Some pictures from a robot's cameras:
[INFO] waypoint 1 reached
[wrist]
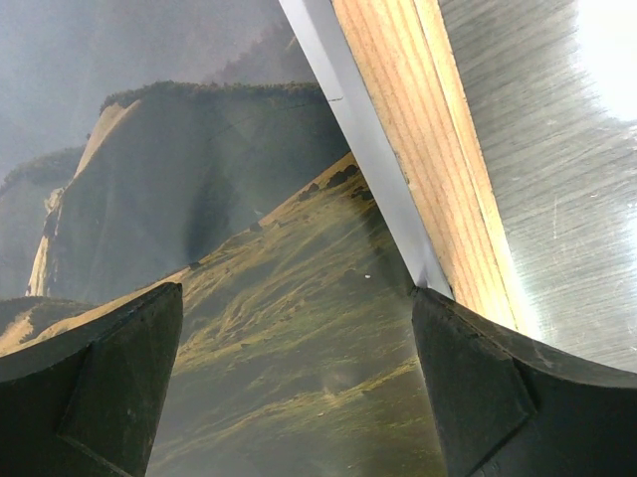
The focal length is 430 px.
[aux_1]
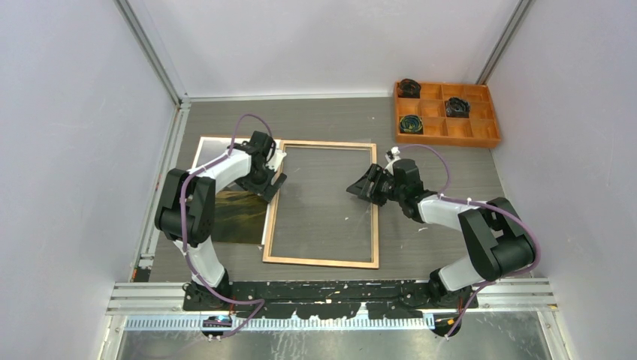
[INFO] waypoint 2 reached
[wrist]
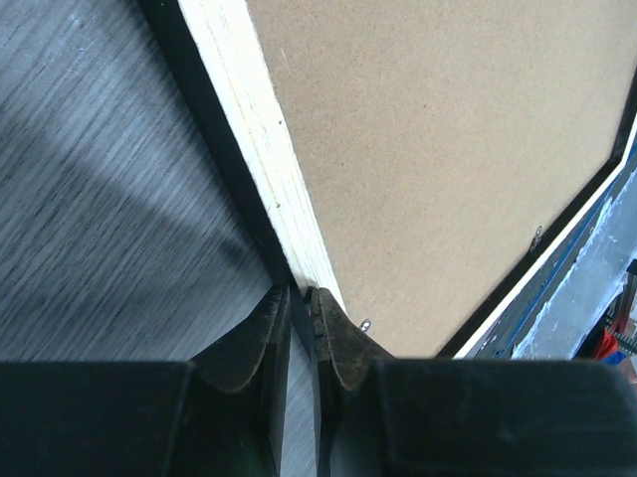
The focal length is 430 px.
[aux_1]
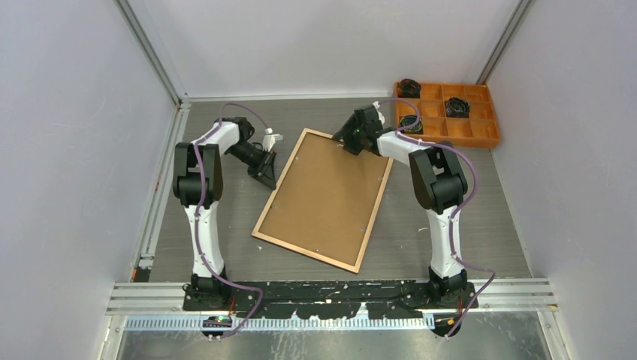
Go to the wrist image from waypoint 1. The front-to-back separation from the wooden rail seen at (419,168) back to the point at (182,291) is 1.8 inches.
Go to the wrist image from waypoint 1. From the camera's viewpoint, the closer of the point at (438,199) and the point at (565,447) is the point at (565,447).
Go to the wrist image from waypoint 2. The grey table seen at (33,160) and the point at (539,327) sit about 21.0 inches from each other.
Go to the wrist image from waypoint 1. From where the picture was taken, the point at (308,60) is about 4.3 inches away.
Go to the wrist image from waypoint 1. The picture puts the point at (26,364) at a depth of 3.0 inches.
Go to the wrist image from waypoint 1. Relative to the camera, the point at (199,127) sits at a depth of 4.8 inches.
